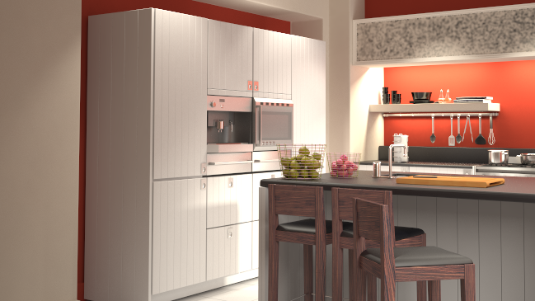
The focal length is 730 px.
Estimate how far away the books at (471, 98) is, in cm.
783.3
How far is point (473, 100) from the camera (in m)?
7.80
